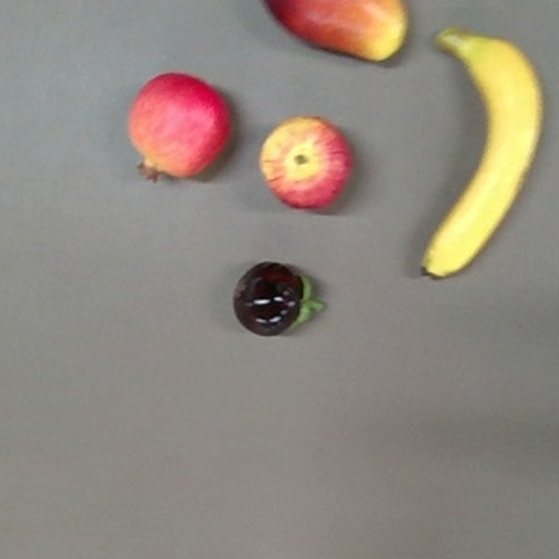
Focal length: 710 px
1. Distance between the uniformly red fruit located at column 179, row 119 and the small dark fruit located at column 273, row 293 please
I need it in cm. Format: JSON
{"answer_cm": 15.2}
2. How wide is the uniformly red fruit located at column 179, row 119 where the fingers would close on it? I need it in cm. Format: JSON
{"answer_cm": 8.0}
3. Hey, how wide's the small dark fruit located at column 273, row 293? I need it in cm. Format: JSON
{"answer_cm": 6.8}
